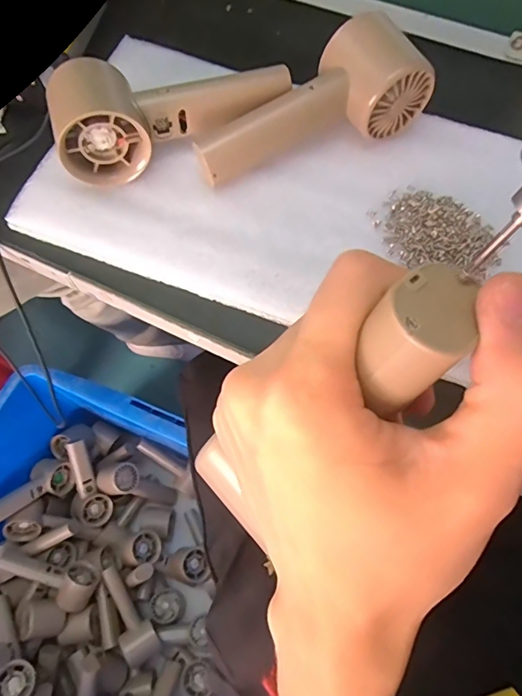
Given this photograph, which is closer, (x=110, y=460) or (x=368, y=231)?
(x=368, y=231)

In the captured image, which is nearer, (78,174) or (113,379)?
(78,174)

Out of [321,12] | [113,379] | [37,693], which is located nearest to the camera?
[321,12]

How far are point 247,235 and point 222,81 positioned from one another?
0.347 feet

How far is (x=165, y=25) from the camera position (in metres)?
0.377

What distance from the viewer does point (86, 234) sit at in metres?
0.309

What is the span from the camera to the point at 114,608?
2.495 ft

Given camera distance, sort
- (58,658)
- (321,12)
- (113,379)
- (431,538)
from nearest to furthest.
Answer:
(431,538) < (321,12) < (58,658) < (113,379)

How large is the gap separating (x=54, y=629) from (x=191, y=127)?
0.760 meters

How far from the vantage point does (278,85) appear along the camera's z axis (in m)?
0.310

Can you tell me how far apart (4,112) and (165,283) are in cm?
19.4

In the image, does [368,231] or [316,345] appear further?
[368,231]

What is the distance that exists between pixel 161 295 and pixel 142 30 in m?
0.232

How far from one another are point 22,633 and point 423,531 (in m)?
0.809

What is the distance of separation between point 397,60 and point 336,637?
1.033 ft

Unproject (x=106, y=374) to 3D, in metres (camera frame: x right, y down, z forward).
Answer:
(-0.306, 0.053, 0.915)

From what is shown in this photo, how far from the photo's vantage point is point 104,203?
0.312 metres

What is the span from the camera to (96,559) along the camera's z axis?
0.778 meters

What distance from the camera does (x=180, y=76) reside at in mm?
361

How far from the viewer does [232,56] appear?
363mm

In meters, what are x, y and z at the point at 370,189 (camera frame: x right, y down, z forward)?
(0.074, -0.107, 0.313)

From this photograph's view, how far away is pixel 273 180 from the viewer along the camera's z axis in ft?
1.034

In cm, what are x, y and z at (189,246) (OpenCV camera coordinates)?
(-4.7, -6.6, 30.1)
